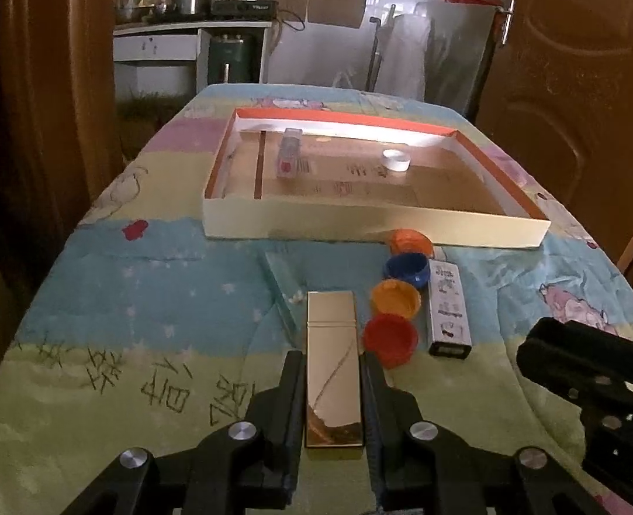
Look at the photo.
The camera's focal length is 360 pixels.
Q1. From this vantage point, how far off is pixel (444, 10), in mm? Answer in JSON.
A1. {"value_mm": 1531}

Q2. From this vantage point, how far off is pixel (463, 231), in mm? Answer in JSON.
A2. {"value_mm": 276}

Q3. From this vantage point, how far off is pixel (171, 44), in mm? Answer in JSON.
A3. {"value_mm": 1420}

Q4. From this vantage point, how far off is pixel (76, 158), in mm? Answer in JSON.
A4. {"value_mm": 252}

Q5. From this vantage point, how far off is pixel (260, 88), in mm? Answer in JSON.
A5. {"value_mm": 641}

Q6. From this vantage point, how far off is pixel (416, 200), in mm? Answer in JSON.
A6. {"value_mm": 332}

